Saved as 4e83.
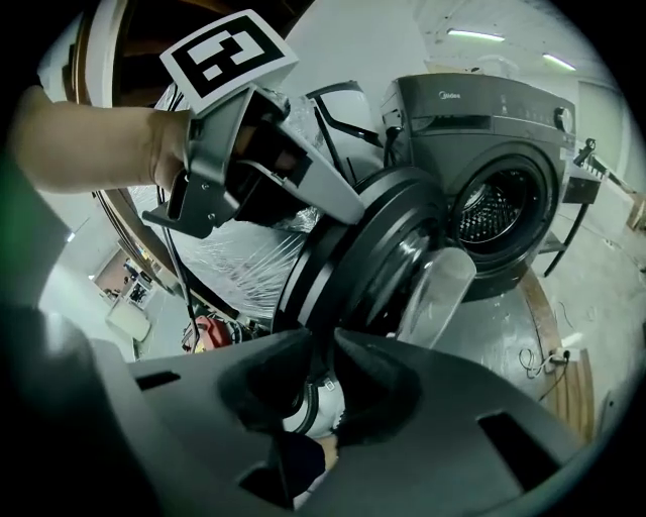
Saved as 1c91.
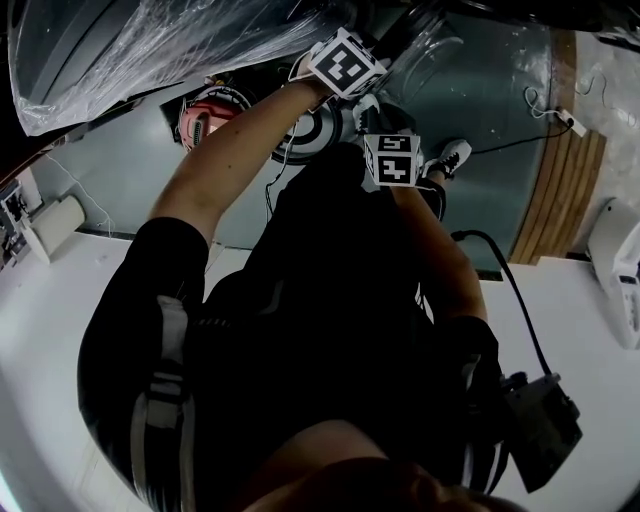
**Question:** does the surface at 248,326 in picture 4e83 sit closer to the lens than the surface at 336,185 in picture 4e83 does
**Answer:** No

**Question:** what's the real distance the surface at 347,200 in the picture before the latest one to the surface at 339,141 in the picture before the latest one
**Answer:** About 951 millimeters

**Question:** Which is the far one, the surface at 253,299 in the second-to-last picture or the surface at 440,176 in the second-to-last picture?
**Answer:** The surface at 253,299 in the second-to-last picture

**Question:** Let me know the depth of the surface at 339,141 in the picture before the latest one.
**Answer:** About 794 millimeters

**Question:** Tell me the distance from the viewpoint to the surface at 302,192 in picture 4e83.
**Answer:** About 99 millimeters

